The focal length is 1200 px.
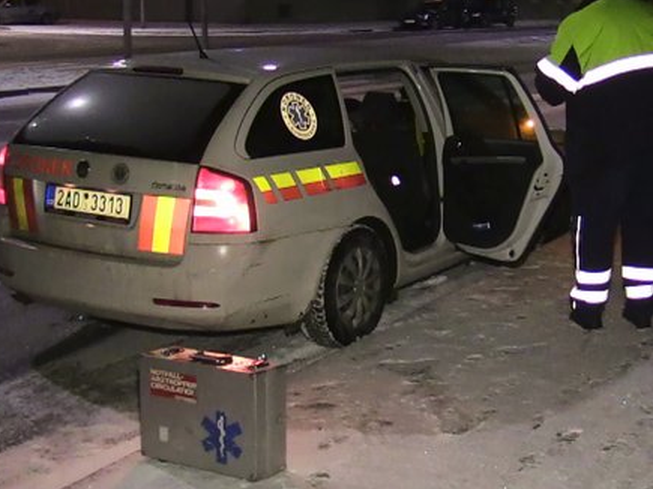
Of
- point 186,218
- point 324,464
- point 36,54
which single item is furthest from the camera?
point 36,54

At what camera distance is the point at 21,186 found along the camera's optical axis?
241 inches

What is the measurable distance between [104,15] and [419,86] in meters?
55.3

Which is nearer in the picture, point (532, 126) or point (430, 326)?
point (430, 326)

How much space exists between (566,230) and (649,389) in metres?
3.22

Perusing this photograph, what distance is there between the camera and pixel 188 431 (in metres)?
4.54

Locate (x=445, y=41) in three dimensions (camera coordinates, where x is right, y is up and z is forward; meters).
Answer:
(4.03, 6.93, 40.47)

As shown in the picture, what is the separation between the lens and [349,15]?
6347cm

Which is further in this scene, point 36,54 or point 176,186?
point 36,54

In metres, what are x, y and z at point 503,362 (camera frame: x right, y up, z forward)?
(0.85, -0.57, 5.73)

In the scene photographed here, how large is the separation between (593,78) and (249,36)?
37.5 m

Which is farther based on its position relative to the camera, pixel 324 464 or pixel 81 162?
pixel 81 162

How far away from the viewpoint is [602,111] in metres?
5.96

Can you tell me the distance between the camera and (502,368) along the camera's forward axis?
5.64 metres

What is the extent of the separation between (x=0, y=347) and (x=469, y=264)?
3019 millimetres

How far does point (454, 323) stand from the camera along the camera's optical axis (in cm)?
643

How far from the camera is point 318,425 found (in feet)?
16.4

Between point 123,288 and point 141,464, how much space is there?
1.25 m

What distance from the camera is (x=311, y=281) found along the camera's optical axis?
5871 millimetres

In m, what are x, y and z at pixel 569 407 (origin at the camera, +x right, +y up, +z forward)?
(1.04, -0.70, 5.09)

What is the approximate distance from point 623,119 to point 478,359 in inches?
56.1

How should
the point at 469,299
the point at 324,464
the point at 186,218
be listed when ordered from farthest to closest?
the point at 469,299
the point at 186,218
the point at 324,464

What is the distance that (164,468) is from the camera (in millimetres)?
4574
